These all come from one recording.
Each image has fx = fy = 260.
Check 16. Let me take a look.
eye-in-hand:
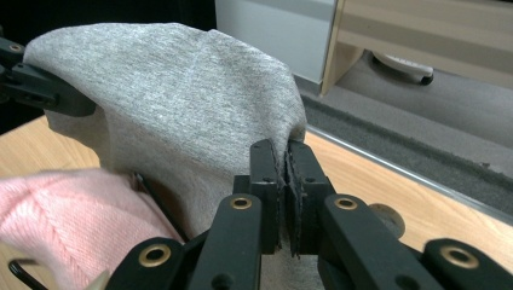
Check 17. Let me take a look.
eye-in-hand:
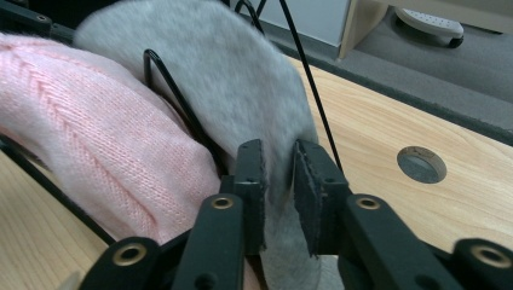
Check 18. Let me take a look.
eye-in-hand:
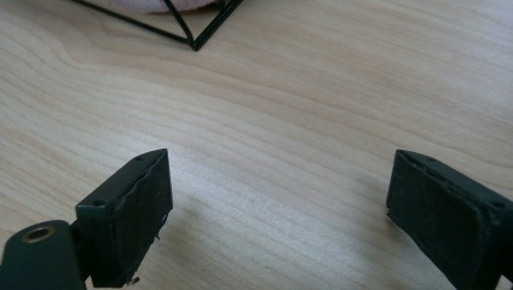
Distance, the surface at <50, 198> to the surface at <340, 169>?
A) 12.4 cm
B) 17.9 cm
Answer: A
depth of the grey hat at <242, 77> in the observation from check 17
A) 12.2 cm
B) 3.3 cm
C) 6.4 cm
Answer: A
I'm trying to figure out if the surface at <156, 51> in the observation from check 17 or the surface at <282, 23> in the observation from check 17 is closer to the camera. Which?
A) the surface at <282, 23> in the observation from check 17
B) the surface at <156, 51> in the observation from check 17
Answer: B
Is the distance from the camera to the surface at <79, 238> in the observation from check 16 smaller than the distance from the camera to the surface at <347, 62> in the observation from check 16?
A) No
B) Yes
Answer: B
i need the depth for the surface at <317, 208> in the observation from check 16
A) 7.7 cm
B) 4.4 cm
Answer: A
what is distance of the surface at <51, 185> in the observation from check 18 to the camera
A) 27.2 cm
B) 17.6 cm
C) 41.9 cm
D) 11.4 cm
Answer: D
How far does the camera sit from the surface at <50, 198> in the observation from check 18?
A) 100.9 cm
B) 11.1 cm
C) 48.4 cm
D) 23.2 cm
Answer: B
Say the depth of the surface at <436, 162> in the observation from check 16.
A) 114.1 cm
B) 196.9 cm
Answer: A
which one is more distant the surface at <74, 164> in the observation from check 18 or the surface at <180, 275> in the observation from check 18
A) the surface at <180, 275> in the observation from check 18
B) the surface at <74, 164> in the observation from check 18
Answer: B
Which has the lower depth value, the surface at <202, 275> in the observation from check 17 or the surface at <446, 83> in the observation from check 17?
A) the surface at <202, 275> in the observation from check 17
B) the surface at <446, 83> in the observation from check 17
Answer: A
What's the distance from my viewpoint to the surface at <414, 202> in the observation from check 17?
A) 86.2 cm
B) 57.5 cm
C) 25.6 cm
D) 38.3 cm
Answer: C
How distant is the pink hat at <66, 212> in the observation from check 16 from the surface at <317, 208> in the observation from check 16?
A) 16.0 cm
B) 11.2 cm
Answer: B
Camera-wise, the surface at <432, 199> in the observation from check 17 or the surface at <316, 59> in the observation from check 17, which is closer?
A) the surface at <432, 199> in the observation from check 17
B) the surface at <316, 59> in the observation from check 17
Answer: A
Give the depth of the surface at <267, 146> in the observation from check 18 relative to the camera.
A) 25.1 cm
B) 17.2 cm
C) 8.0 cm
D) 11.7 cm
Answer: D
